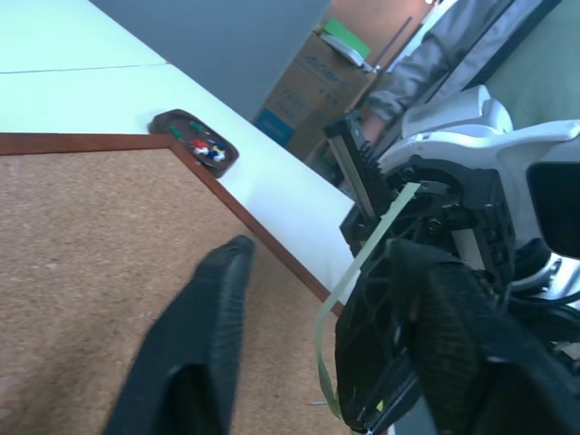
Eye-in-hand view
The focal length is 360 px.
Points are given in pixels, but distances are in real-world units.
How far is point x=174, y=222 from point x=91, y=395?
about 13.6 cm

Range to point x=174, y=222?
about 25.8 cm

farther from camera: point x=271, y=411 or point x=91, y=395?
point x=271, y=411

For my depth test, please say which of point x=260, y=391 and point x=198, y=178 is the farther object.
point x=198, y=178

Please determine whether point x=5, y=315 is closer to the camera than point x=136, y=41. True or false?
true

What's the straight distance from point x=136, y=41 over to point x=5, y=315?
about 54.6 cm

